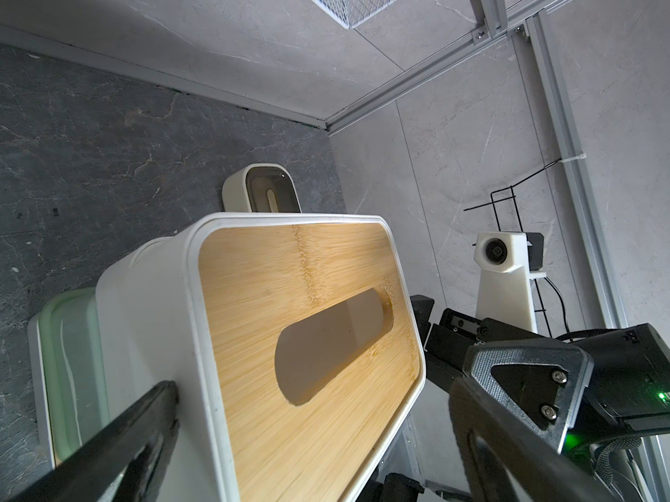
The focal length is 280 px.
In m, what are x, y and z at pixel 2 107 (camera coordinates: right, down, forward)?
(-0.343, -0.138, 0.260)

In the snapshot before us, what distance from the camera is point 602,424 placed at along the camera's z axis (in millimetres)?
254

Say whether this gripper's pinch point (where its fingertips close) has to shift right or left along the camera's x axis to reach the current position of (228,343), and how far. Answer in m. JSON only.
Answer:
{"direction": "left", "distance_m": 0.031}

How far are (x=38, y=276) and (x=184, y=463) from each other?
31.1 cm

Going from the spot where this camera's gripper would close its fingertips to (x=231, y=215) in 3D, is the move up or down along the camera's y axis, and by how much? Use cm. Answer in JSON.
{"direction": "up", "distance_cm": 6.0}

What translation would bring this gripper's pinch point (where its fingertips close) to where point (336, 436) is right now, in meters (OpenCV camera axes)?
(0.007, 0.033, 0.036)

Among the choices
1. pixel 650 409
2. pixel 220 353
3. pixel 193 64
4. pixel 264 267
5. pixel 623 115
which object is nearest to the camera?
pixel 220 353

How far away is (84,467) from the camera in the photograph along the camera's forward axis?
0.196 ft

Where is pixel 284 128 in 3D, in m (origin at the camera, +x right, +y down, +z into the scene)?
(-0.116, -0.259, 0.618)

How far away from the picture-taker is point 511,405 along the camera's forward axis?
0.178 m

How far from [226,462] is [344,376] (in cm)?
7.1

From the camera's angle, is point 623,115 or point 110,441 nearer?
point 110,441

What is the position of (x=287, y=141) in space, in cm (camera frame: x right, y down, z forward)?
(-10.9, -23.1, 61.7)

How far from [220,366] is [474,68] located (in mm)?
745

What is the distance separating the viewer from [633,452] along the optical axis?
0.270 m

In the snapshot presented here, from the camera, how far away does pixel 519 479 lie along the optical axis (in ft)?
0.226

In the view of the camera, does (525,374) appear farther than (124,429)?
Yes

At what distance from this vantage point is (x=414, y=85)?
682mm

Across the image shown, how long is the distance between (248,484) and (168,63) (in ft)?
1.695

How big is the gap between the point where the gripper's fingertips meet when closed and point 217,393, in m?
0.032

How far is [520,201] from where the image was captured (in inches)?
24.15

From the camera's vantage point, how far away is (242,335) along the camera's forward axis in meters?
0.102

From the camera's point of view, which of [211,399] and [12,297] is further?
[12,297]

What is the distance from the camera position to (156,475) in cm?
8.1

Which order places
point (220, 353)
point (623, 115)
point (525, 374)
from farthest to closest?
1. point (623, 115)
2. point (525, 374)
3. point (220, 353)

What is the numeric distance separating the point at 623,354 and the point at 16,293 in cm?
53.3

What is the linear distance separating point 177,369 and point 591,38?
0.767 metres
